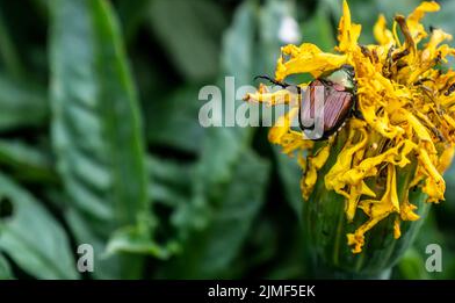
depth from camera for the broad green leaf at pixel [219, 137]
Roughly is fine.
approximately 212 millimeters
